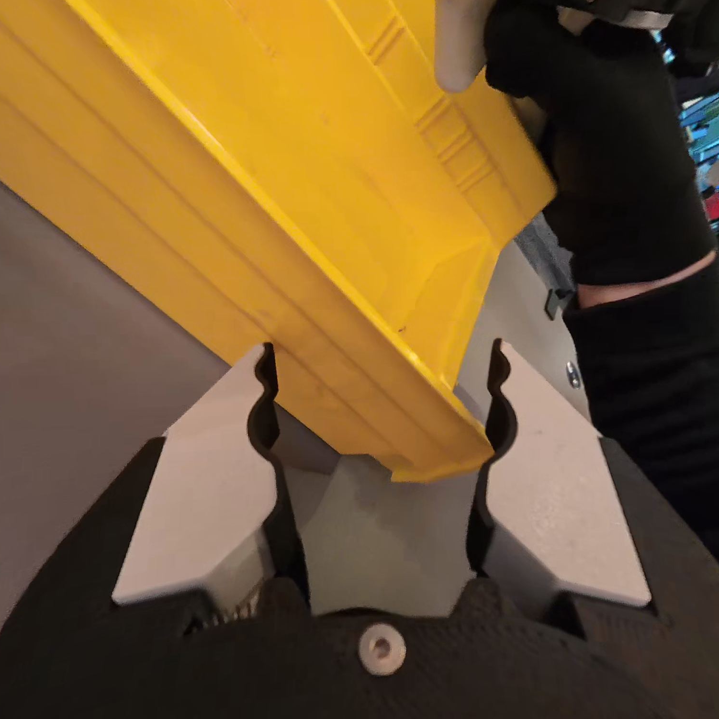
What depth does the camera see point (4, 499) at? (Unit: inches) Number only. 5.0
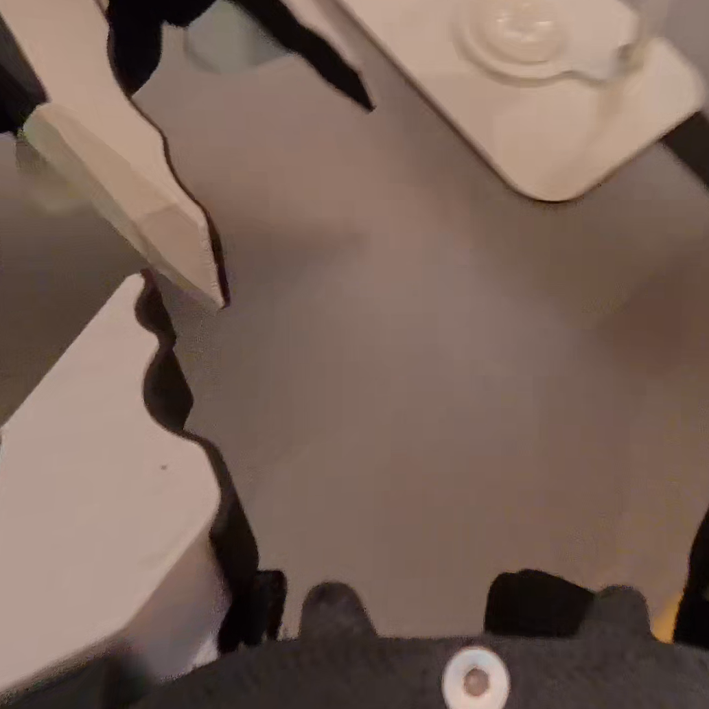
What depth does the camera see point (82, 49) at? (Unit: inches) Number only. 6.1
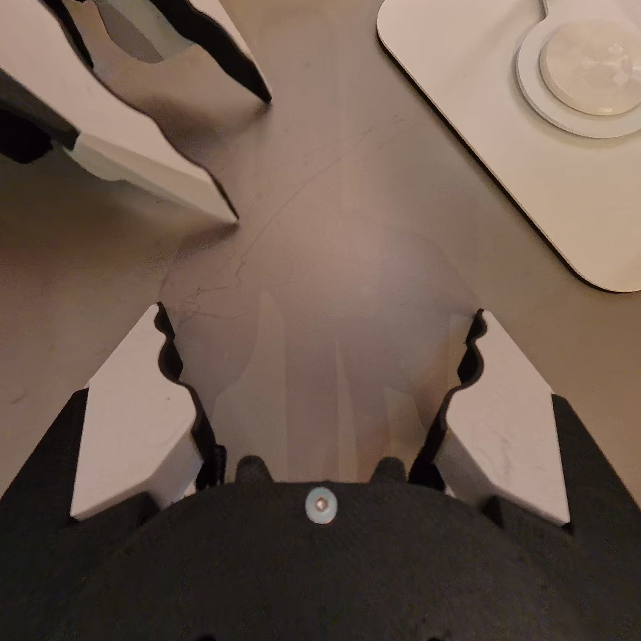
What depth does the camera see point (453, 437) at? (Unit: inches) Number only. 2.6
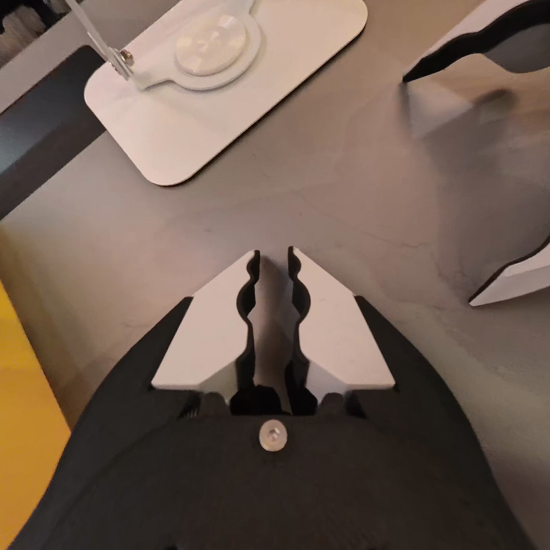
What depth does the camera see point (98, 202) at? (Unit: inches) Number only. 7.6
